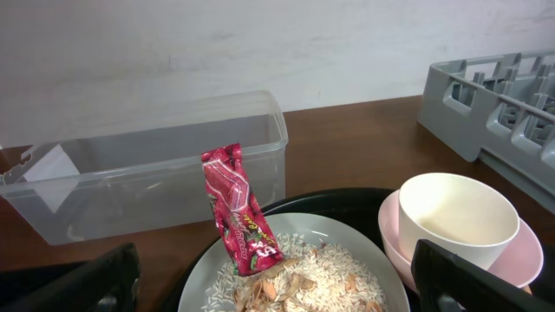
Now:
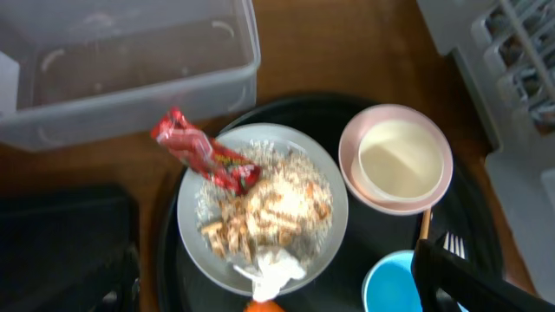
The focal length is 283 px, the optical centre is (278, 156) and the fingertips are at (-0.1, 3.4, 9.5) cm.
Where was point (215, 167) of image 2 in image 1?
[237, 225]
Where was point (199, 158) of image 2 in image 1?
[228, 205]
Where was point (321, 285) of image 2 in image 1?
out of view
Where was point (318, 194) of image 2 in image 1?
[363, 288]
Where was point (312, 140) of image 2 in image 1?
[349, 227]
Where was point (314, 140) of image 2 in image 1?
[351, 227]
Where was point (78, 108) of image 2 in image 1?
[116, 174]
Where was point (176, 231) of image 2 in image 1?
out of view
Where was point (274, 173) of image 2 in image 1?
[304, 258]
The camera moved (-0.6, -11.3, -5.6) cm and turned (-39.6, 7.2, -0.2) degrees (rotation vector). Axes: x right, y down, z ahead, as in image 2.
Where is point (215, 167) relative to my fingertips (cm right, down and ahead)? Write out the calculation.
Same point in image 1: (237, 225)
Lens distortion: small
Without the rotation = (237, 225) rotated by (39.6, -7.2, 0.2) degrees = (193, 17)
Shift in y = 17 - 167 = -150 px
Pixels from centre = 17 - 156 = -139 px
Depth = (focal length * move down - pixels from centre * move ahead) / shift = (283 * (-11.3) - (-139) * (-5.6)) / (-150) = (-3197.9 - 778.4) / (-150) = -3976.3 / (-150) = 26.5 cm
Right of the camera = (x - centre x) * depth / focal length = (215 - 278) * 26.5 / 283 = -5.9 cm
Down from the camera = (y - centre y) * depth / focal length = (167 - 156) * 26.5 / 283 = 1.0 cm
From the fingertips = (right, down, depth) - fingertips = (-5.9, 1.0, 26.5) - (-0.1, 3.4, 9.5) = (-5.8, -2.4, 17.0) cm
Between the fingers? no
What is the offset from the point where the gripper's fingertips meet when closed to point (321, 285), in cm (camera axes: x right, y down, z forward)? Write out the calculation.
Same point in image 1: out of view, so can't triangulate
Estimated depth ≈ 30.0 cm
Right of the camera = (x - centre x) * depth / focal length = (321 - 278) * 30.0 / 283 = 4.6 cm
Down from the camera = (y - centre y) * depth / focal length = (285 - 156) * 30.0 / 283 = 13.7 cm
From the fingertips = (right, down, depth) - fingertips = (4.6, 13.7, 30.0) - (-0.1, 3.4, 9.5) = (4.7, 10.3, 20.5) cm
Between the fingers? no
